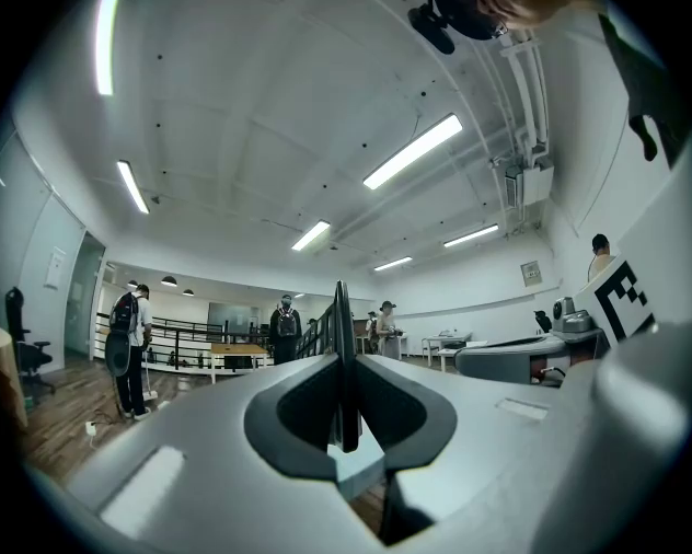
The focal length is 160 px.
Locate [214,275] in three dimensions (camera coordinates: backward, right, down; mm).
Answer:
(-3124, -2943, -29)

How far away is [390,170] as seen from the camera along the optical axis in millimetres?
1547

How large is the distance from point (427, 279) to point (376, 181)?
13.650 feet

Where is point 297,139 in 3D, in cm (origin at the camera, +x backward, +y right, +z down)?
(-189.1, -69.5, -195.4)

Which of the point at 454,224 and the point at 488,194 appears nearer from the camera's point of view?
the point at 488,194

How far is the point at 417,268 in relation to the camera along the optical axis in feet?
17.30

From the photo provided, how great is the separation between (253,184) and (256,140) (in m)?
0.91

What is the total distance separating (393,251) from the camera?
15.888 feet

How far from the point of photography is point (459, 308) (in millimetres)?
4193

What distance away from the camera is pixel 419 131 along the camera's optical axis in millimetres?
1715

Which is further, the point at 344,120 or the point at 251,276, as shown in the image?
the point at 251,276

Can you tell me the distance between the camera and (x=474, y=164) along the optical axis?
6.376ft

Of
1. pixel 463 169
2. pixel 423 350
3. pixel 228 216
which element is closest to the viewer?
pixel 463 169

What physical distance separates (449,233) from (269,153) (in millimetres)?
4325

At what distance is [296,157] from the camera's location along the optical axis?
2.17 metres

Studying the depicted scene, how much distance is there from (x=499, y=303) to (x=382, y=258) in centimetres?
362.4

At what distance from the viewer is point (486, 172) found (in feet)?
6.66

